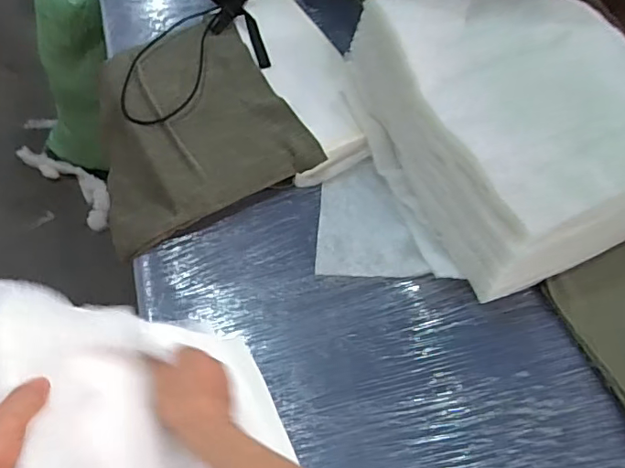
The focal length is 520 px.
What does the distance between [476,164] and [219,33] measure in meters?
0.588

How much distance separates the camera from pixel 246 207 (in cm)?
95.4

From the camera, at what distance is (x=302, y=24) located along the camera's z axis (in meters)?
1.084

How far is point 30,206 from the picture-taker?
1.689 m

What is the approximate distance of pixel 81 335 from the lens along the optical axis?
1.678 ft

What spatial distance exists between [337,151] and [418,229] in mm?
202

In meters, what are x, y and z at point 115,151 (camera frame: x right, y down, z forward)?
(-0.388, -0.163, 1.002)

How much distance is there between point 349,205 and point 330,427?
38.5 cm

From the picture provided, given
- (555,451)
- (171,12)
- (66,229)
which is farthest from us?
(66,229)

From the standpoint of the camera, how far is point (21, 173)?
171.3 centimetres

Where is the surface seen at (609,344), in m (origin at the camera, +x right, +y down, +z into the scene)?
(0.537, 0.201, 0.977)

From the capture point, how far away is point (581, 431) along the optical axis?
751 millimetres

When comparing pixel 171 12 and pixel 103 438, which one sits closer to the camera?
pixel 103 438

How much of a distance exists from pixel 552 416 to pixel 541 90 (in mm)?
499

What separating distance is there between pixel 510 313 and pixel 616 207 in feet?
0.723

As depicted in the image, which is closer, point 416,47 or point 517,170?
point 517,170

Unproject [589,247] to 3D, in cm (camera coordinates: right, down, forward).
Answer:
(43.3, 2.2, 84.9)

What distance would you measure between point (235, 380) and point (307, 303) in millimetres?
181

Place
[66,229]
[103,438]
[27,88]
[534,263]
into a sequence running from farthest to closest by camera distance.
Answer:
[27,88], [66,229], [534,263], [103,438]

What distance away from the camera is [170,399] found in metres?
0.556

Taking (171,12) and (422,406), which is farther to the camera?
(171,12)

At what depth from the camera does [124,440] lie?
48.0 cm

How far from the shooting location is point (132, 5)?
1238 mm
